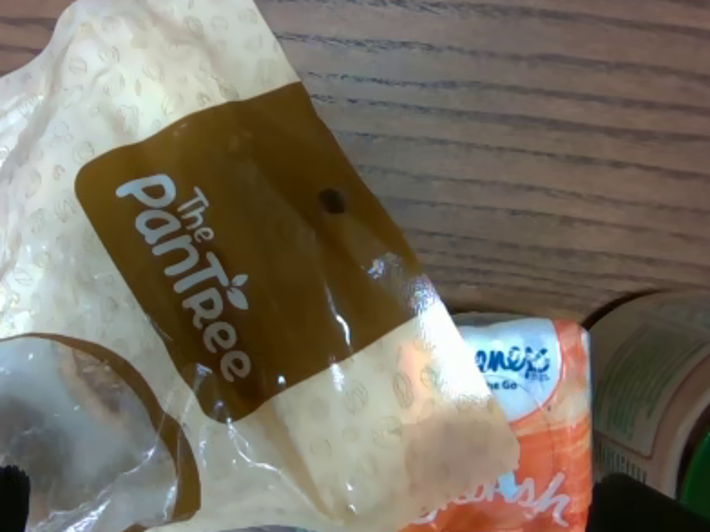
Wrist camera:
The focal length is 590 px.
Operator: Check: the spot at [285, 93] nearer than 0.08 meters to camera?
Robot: no
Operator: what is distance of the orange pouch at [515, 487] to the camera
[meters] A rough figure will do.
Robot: approximately 0.14 meters
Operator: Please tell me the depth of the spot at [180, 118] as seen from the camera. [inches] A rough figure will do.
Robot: approximately 6 inches
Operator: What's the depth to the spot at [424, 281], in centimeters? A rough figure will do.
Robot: approximately 15 centimeters
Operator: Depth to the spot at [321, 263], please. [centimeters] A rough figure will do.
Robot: approximately 14 centimeters
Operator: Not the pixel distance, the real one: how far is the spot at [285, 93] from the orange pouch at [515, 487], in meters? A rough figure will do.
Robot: approximately 0.12 meters
